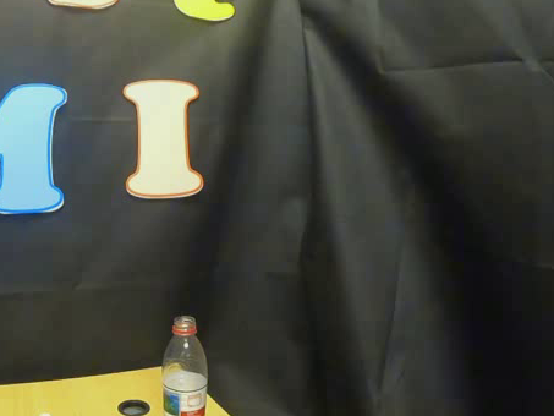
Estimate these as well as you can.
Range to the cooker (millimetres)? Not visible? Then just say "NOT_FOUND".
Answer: NOT_FOUND
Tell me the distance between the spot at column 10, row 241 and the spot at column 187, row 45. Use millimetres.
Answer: The vector from the spot at column 10, row 241 to the spot at column 187, row 45 has a length of 659 millimeters.
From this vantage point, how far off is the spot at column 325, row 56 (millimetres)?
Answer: From the viewpoint of this photo, the spot at column 325, row 56 is 965 millimeters away.
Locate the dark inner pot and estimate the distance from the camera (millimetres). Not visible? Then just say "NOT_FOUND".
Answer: NOT_FOUND
